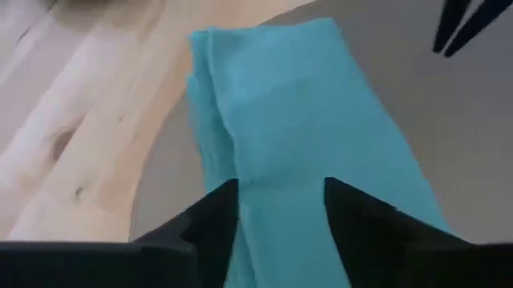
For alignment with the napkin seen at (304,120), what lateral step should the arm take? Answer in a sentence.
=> The left/right gap between the gripper fingers and the napkin measures 20mm right.
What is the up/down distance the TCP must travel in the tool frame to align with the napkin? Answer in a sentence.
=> On the wrist cam picture, the napkin is away from where the fingers aim, vertically, by 13mm up.
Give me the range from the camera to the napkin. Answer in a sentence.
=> The depth of the napkin is 170mm.
